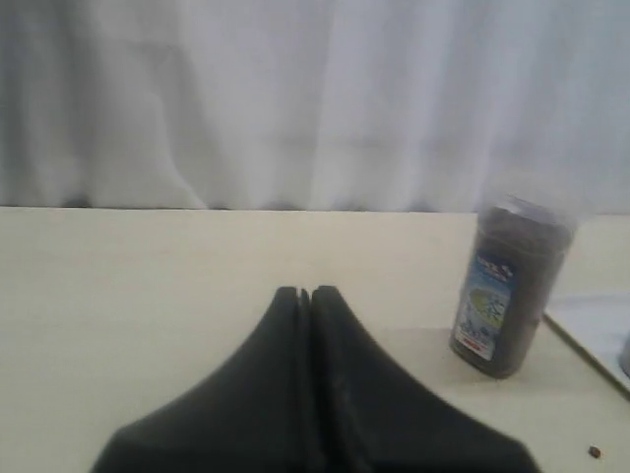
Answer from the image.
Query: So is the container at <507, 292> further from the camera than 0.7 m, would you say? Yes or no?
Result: No
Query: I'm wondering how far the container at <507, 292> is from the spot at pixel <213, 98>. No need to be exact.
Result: About 0.42 m
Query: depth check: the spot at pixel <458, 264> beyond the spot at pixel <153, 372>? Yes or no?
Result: Yes
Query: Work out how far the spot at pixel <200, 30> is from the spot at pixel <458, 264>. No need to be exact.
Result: About 0.43 m
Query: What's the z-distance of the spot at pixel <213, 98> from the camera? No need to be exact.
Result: About 0.62 m
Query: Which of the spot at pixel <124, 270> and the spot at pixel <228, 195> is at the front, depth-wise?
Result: The spot at pixel <124, 270>
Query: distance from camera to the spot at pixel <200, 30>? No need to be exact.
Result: About 0.58 m
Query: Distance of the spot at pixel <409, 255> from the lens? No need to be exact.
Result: About 0.63 m
